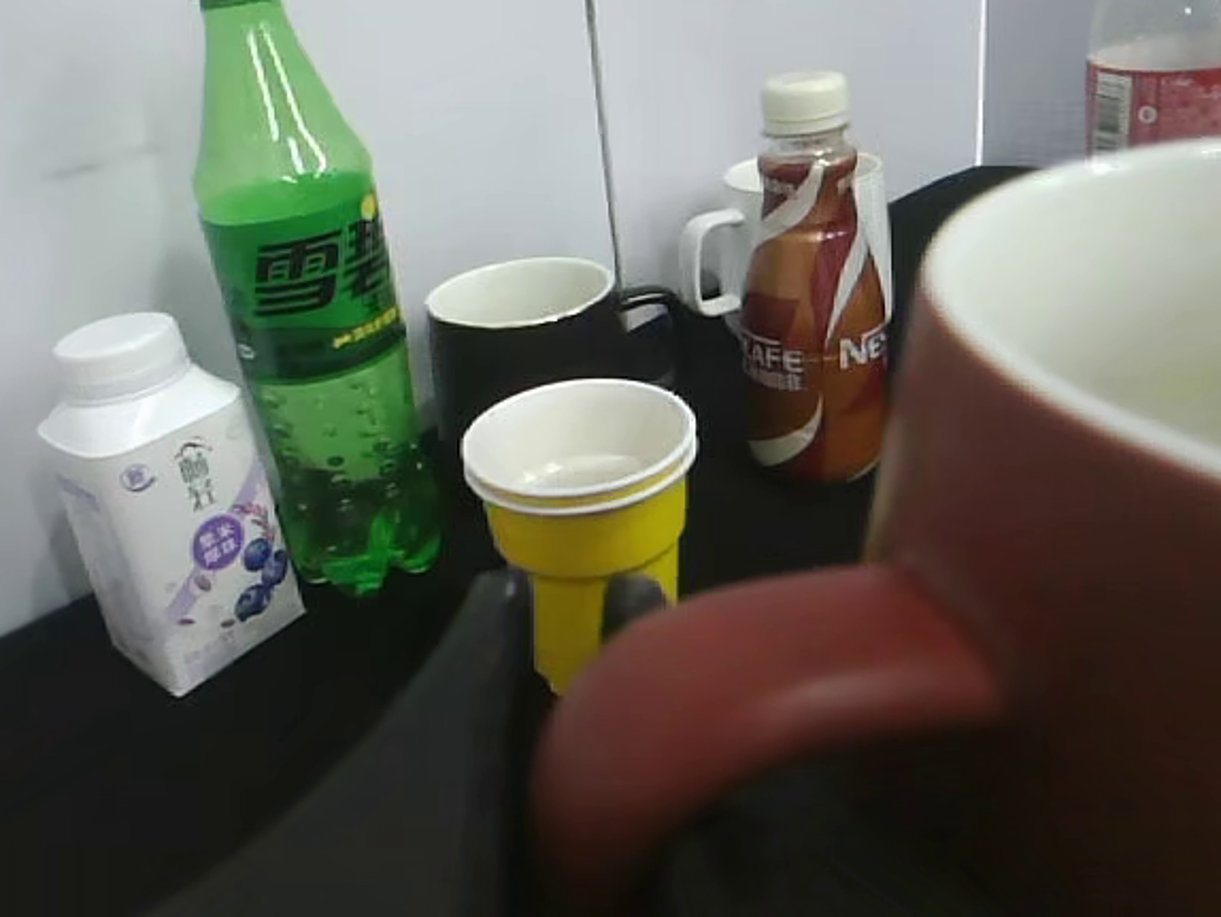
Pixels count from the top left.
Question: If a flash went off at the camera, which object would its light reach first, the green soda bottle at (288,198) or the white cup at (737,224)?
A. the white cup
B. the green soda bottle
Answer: B. the green soda bottle

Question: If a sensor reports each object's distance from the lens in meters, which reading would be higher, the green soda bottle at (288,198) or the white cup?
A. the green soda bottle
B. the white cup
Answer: B. the white cup

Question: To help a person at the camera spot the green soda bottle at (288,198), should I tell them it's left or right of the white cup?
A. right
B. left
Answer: B. left

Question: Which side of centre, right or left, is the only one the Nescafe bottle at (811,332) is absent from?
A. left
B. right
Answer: A. left

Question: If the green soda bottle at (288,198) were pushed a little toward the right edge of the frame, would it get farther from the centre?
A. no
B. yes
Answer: A. no

